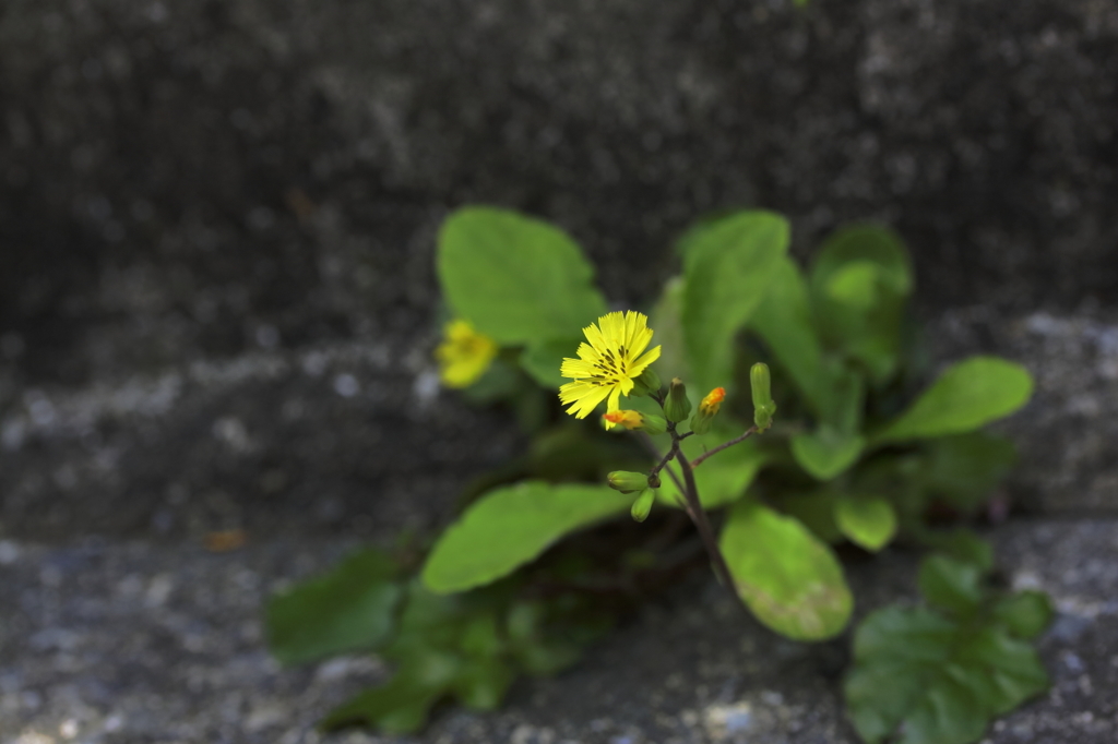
Give me the range from the camera to the flower bud at <761, 396>. Tell me briefly.
Answer:
It's 0.214 metres away.
What's the camera depth reading for the green leaf at <514, 529>? Tell me briefly.
Answer:
The camera is 0.263 metres from the green leaf at <514, 529>.
Before I go further, how long is the yellow flower at <607, 362>? Tell me briefly.
Answer:
That's around 0.016 metres.
